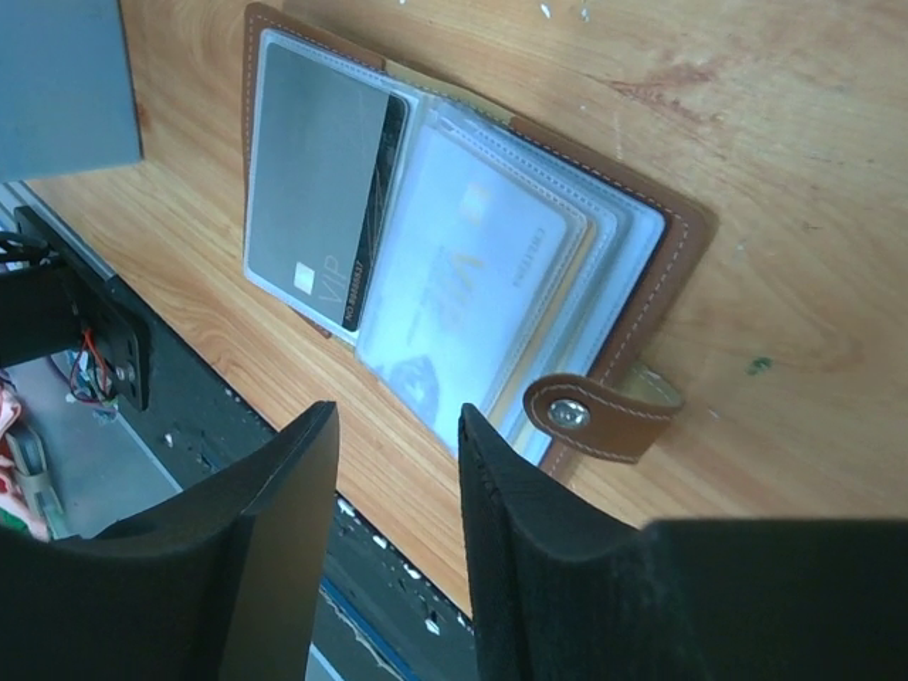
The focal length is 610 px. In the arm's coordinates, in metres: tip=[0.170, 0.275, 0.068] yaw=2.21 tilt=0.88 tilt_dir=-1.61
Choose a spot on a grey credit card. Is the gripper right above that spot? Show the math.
Grey credit card: pixel (332, 121)
Where the gripper would land: (493, 368)
Error right in the picture ≈ -0.061 m
Error up in the picture ≈ 0.067 m
Picture right, in the arm's axes = (cos(yaw), sin(yaw)) = (cos(2.21), sin(2.21)) = (-0.597, 0.803)
Picture up, in the arm's axes = (-sin(yaw), cos(yaw)) = (-0.803, -0.597)
Move = error right × picture right + error up × picture up = -0.061 × (-0.597, 0.803) + 0.067 × (-0.803, -0.597) = (-0.017, -0.089) m
Goal = tip + move = (0.170, 0.275) + (-0.017, -0.089) = (0.153, 0.186) m
Distance to move = √((-0.017)² + (-0.089)²) = 0.091 m
Lined up (within 0.02 m)? 0.091 ≥ 0.02, so no
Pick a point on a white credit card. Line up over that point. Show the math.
White credit card: pixel (474, 244)
Where the gripper would land: (493, 368)
Error right in the picture ≈ -0.007 m
Error up in the picture ≈ 0.035 m
Picture right, in the arm's axes = (cos(yaw), sin(yaw)) = (cos(2.21), sin(2.21)) = (-0.597, 0.803)
Picture up, in the arm's axes = (-sin(yaw), cos(yaw)) = (-0.803, -0.597)
Move = error right × picture right + error up × picture up = -0.007 × (-0.597, 0.803) + 0.035 × (-0.803, -0.597) = (-0.024, -0.027) m
Goal = tip + move = (0.170, 0.275) + (-0.024, -0.027) = (0.146, 0.248) m
Distance to move = √((-0.024)² + (-0.027)²) = 0.036 m
Already lined up (within 0.02 m)? 0.036 ≥ 0.02, so no
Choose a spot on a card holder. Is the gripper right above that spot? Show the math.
Card holder: pixel (600, 410)
Where the gripper would land: (493, 368)
Error right in the picture ≈ 0.041 m
Error up in the picture ≈ 0.006 m (measured parallel to the ground, though from here the point appears below the landing spot)
Picture right, in the arm's axes = (cos(yaw), sin(yaw)) = (cos(2.21), sin(2.21)) = (-0.597, 0.803)
Picture up, in the arm's axes = (-sin(yaw), cos(yaw)) = (-0.803, -0.597)
Move = error right × picture right + error up × picture up = 0.041 × (-0.597, 0.803) + 0.006 × (-0.803, -0.597) = (-0.029, 0.029) m
Goal = tip + move = (0.170, 0.275) + (-0.029, 0.029) = (0.141, 0.304) m
Distance to move = √((-0.029)² + 0.029²) = 0.041 m
Lined up (within 0.02 m)? 0.041 ≥ 0.02, so no
